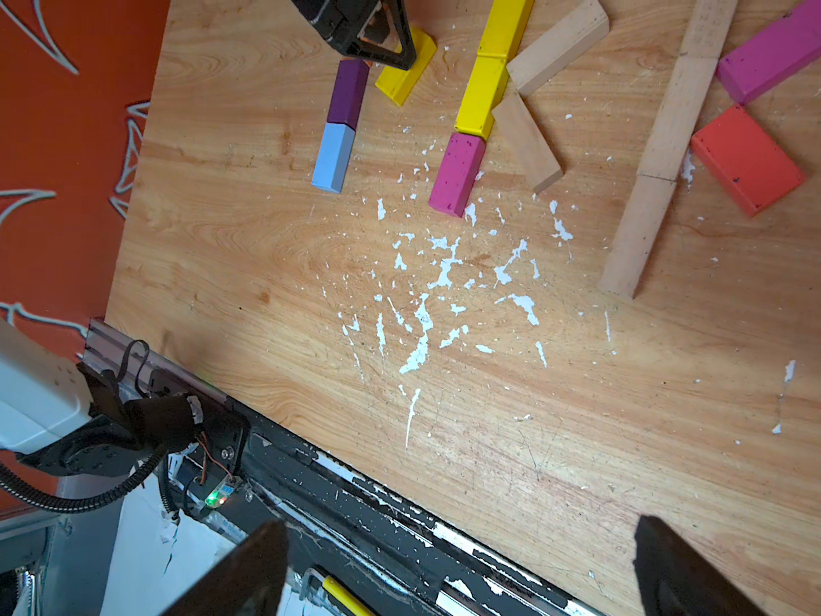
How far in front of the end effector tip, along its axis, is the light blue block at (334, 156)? Around 13.6 inches.
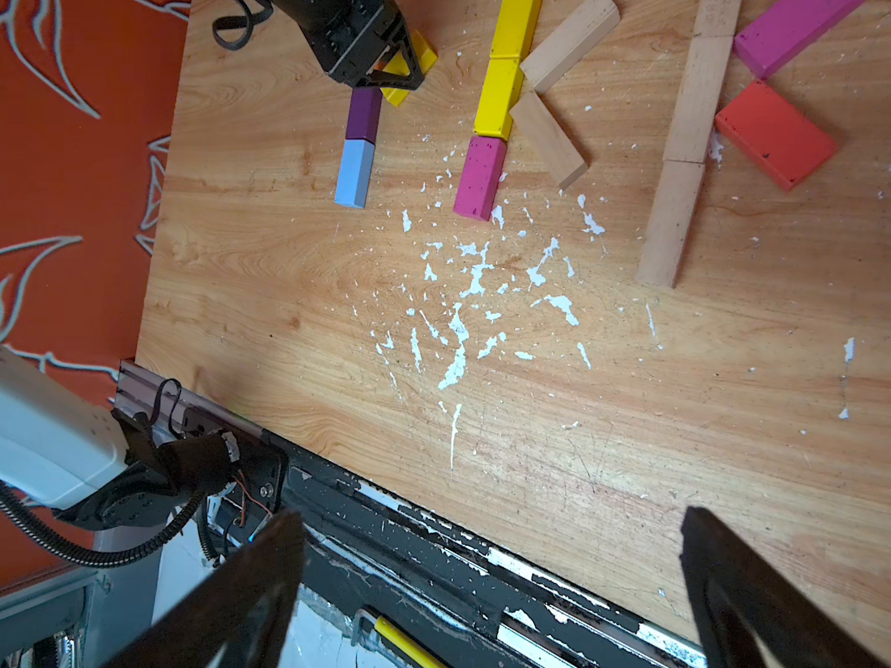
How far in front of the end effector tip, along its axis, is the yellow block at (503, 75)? Around 12.1 inches.
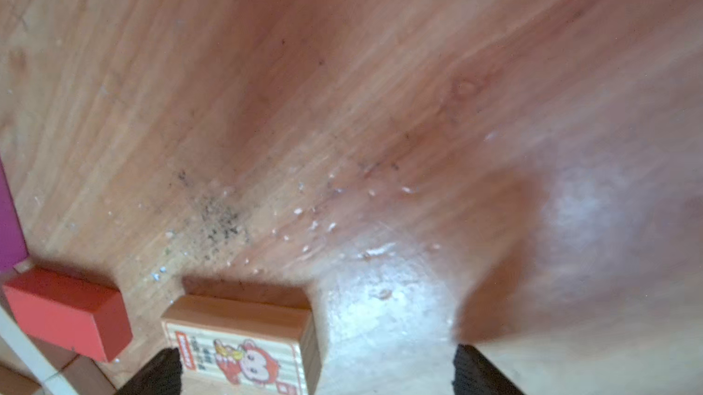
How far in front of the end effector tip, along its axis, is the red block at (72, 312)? Around 1.6 inches.
